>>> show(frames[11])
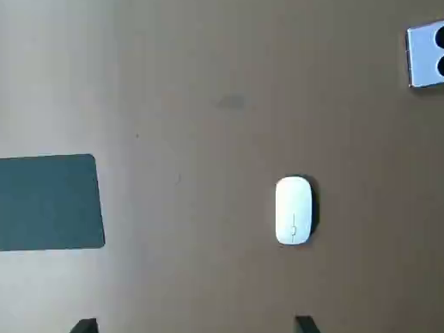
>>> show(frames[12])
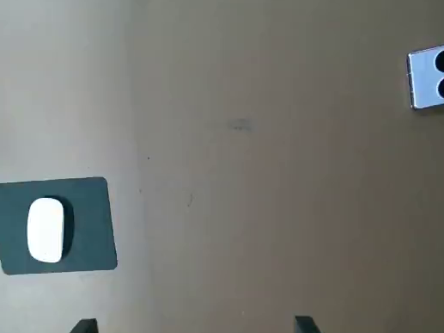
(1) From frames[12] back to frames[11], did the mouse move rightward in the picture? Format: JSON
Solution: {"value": "yes"}
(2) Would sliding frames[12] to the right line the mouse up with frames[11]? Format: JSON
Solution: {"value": "yes"}
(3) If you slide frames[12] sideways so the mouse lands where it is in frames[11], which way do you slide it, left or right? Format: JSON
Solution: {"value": "right"}
